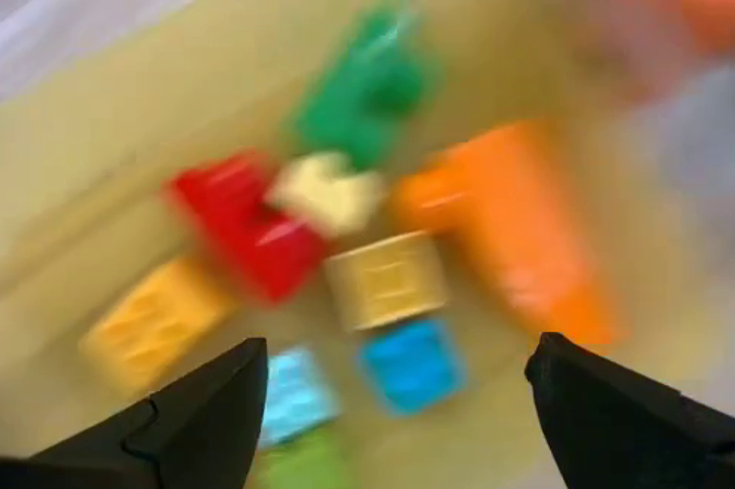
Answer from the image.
<question>To drag the orange block at (489, 197) away from the red block at (268, 245), should I pull it rightward in the picture?
A: no
B: yes</question>
<answer>B</answer>
<question>Taking the orange block at (489, 197) as zero, is the gripper's sideways error toward the camera's left or right?
A: right
B: left</question>
<answer>B</answer>
